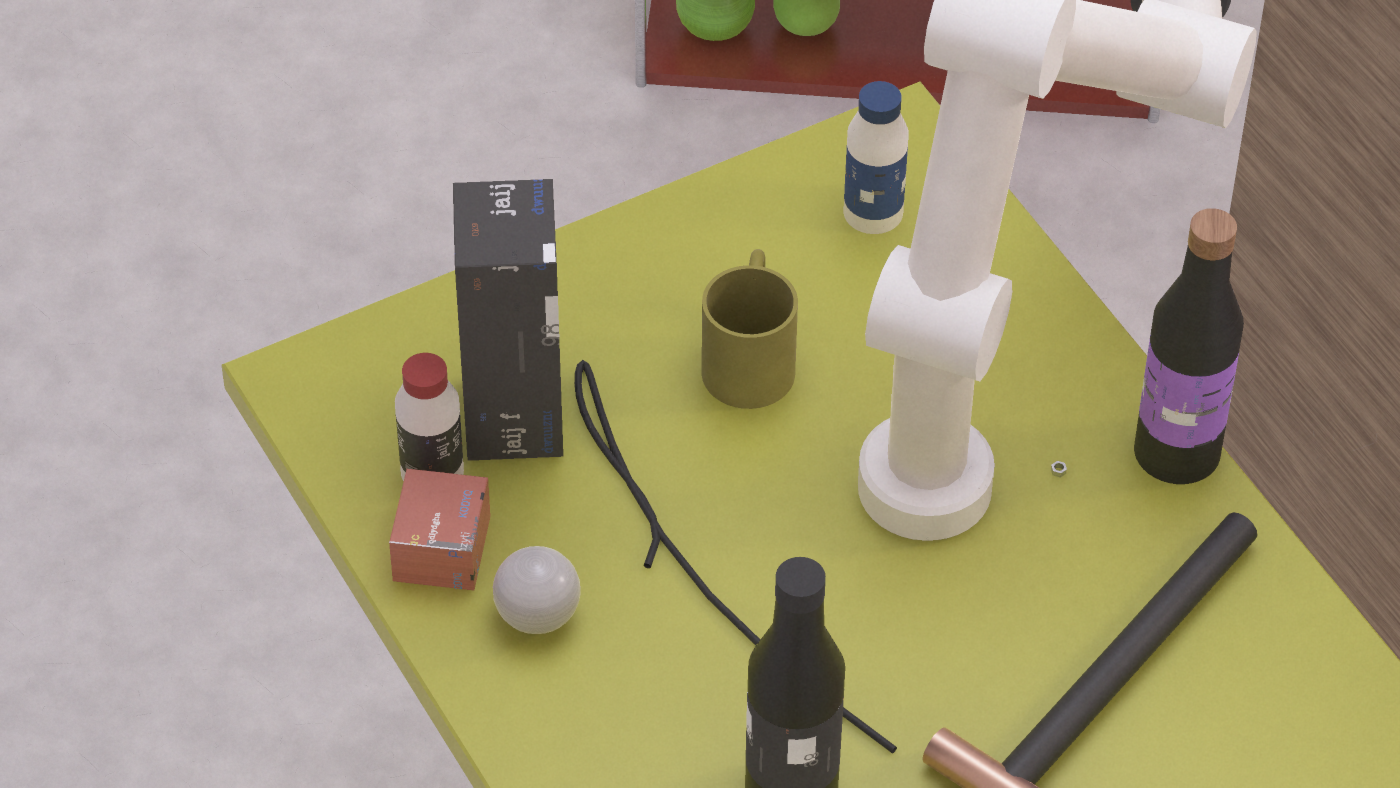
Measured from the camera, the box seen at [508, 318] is 2.52 metres away.
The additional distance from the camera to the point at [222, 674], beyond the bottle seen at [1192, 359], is 0.99 metres.
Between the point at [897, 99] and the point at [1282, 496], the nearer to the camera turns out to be the point at [897, 99].
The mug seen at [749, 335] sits 2.61 metres from the camera.
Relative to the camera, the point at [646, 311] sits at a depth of 2.72 metres.
